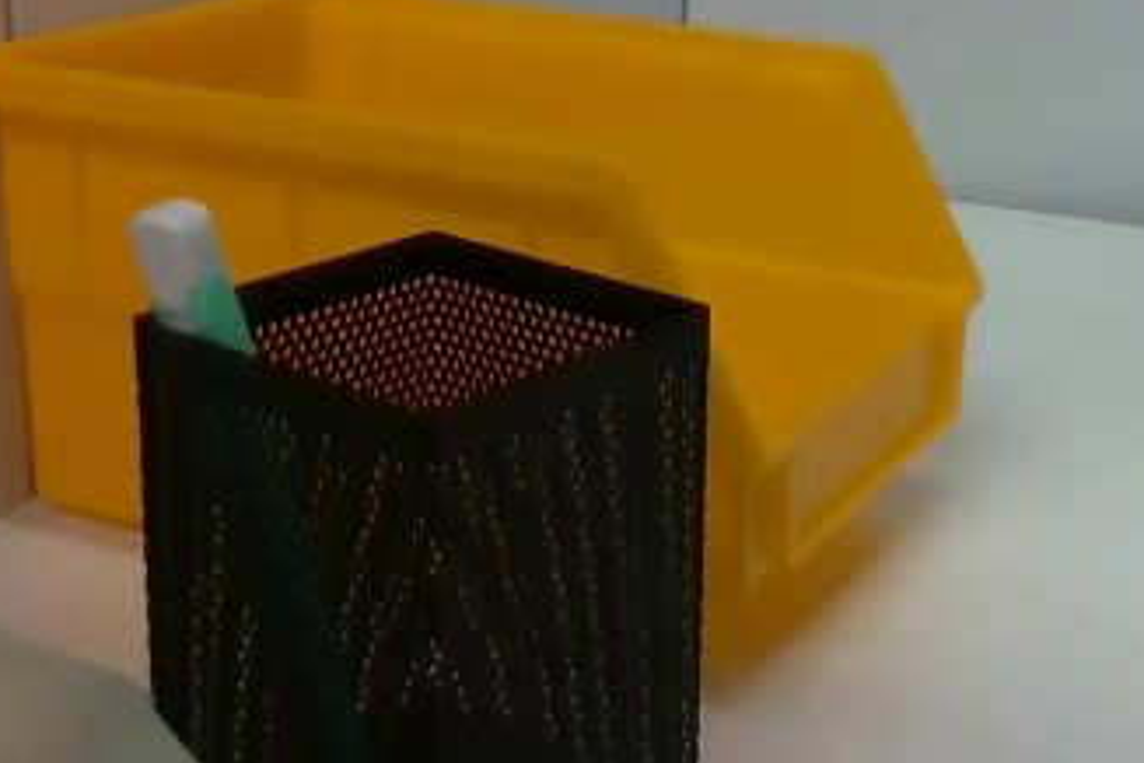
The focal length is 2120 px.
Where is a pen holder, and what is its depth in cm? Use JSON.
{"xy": [435, 656], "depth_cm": 33.8}
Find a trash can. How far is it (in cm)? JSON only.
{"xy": [505, 187], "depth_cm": 45.6}
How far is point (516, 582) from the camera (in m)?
0.350
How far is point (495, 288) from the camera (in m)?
0.412
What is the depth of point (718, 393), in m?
0.445
